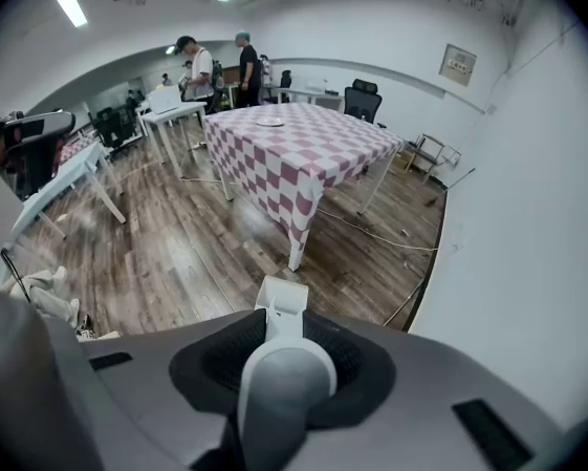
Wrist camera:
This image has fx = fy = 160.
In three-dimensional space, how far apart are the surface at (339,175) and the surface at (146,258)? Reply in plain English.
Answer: ~1.44 meters
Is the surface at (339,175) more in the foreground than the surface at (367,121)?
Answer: Yes
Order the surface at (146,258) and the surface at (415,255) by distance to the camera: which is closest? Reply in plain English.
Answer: The surface at (146,258), I think.
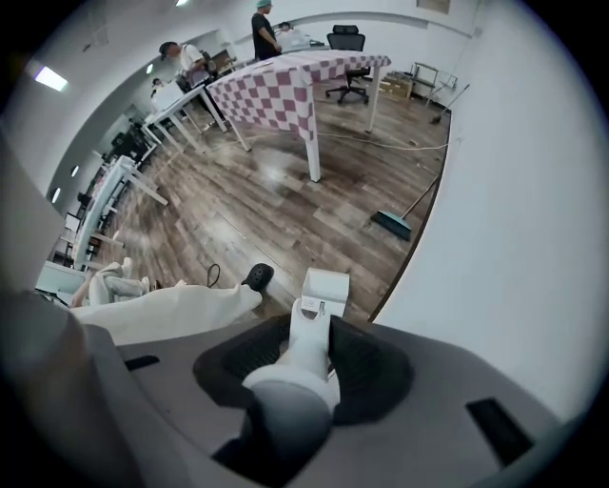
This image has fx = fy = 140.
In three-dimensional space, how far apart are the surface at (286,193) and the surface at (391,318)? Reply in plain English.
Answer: ~1.02 meters
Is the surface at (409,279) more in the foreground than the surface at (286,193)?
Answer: Yes
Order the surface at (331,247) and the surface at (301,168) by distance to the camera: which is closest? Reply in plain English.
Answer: The surface at (331,247), I think.
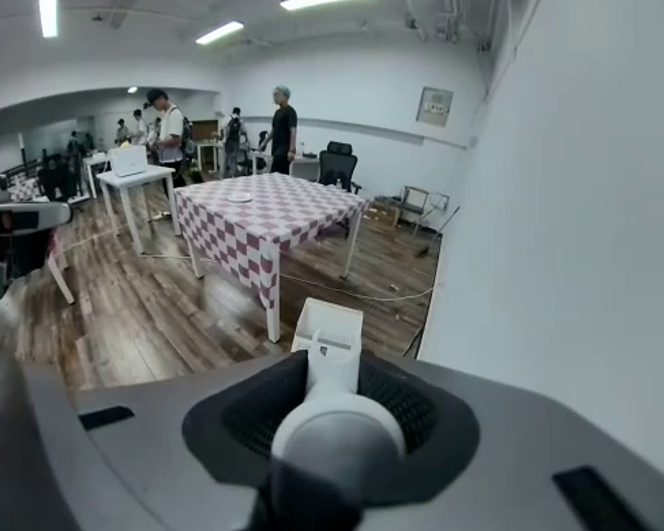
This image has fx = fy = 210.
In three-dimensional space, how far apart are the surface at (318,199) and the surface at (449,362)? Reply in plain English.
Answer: ~1.14 meters
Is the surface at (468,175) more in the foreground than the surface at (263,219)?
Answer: No
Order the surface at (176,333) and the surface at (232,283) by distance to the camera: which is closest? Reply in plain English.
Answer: The surface at (176,333), I think.
